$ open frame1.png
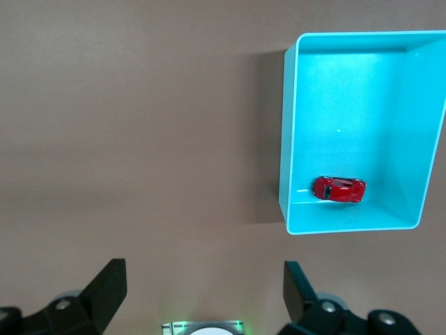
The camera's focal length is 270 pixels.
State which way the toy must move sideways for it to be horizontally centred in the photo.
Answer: left
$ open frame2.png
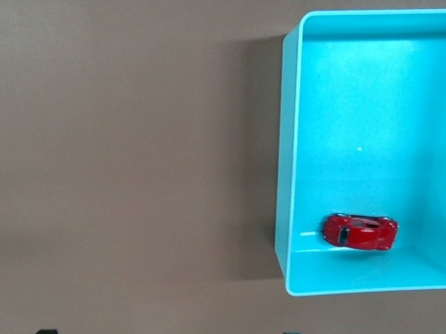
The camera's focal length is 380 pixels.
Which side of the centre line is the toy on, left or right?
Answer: right
